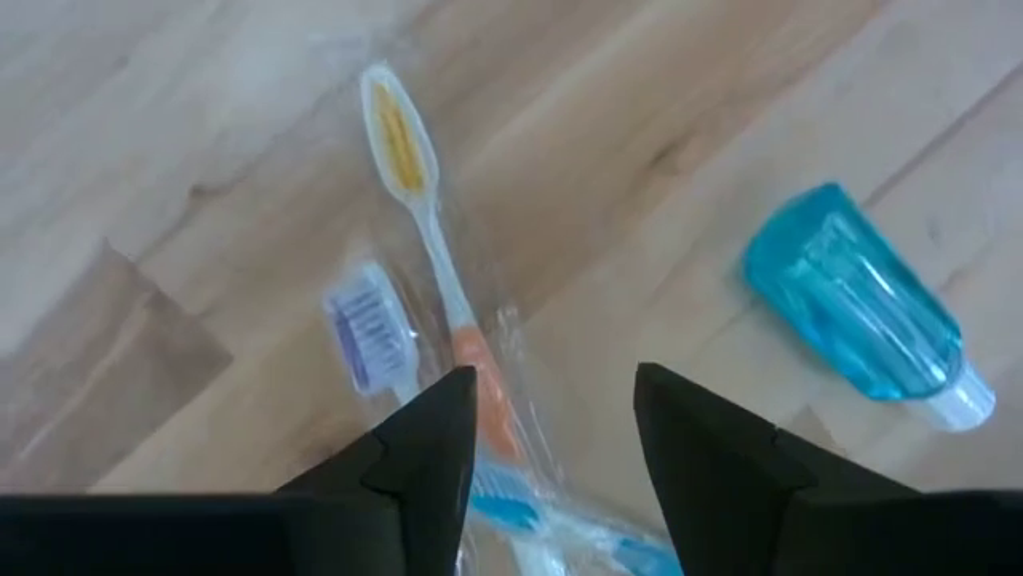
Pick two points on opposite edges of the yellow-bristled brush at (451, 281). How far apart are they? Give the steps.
True size ≈ 11.4 cm
Edges: (371, 66), (519, 462)
Apparent size = √((519 − 371)² + (462 − 66)²) = 423 px
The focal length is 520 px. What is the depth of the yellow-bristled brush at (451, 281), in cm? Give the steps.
Depth = focal length × true size / apparent size = 520 × 11.4 / 423 = 14.0 cm
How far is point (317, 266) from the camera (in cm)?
13.1
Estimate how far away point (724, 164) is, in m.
0.148
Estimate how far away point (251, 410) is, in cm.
13.6
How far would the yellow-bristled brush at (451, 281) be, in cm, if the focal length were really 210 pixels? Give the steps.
Depth = focal length × true size / apparent size = 210 × 11.4 / 423 = 5.7 cm
